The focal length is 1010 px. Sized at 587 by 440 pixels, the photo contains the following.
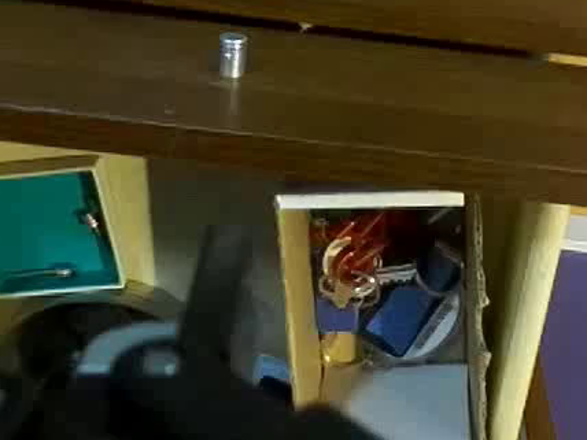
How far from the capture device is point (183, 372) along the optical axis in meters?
0.117

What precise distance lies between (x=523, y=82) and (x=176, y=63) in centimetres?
15.4

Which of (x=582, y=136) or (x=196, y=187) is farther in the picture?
(x=196, y=187)

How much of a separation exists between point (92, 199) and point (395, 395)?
0.183 meters

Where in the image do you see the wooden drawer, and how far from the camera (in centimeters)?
(412,114), 40.2 centimeters

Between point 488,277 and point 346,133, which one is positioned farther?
point 488,277

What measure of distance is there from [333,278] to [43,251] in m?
0.156

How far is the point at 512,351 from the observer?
459 millimetres

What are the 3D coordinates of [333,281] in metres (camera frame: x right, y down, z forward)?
(0.020, 0.030, 0.494)

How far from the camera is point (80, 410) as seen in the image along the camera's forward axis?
118mm

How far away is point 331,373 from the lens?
0.527 meters

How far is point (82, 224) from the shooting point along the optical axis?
1.709ft

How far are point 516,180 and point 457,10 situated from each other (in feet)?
0.460

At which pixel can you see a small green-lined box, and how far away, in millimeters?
(40,237), 528 millimeters

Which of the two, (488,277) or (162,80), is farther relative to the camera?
(488,277)

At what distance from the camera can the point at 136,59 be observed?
0.430 meters

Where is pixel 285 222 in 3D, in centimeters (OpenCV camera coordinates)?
(-0.3, 0.1, 43.1)

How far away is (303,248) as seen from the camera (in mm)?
466

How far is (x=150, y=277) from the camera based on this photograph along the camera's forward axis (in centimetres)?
54.5
